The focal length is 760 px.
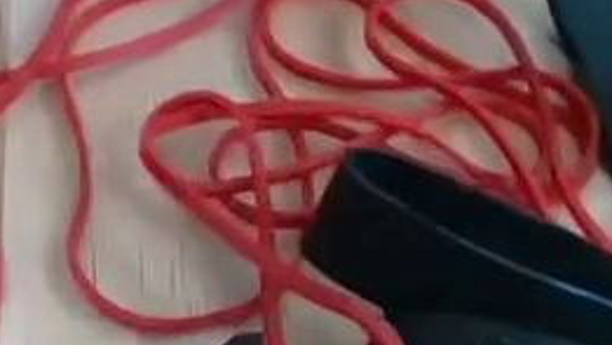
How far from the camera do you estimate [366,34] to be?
0.540ft

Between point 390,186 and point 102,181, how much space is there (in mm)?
54

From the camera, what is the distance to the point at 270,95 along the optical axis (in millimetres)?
156

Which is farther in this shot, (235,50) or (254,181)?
(235,50)

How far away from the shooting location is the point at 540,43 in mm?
172

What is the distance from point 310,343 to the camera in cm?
12.7

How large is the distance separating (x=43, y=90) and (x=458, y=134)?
0.272 ft

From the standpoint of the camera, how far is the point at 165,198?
0.14 m

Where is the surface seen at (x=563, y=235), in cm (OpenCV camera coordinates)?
(4.2, 1.0, 12.4)

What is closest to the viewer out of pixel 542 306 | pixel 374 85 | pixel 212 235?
pixel 542 306

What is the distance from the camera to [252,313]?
12.8 cm

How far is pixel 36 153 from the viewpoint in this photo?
143 mm

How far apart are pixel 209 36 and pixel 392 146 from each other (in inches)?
1.83

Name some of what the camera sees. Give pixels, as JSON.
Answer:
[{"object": "wide black rubber band", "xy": [486, 268]}]

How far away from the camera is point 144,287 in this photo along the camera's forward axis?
13.0 cm

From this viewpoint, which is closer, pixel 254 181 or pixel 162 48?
pixel 254 181

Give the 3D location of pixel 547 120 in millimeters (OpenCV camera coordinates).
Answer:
(48, -10, 154)

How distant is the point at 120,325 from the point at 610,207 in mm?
95
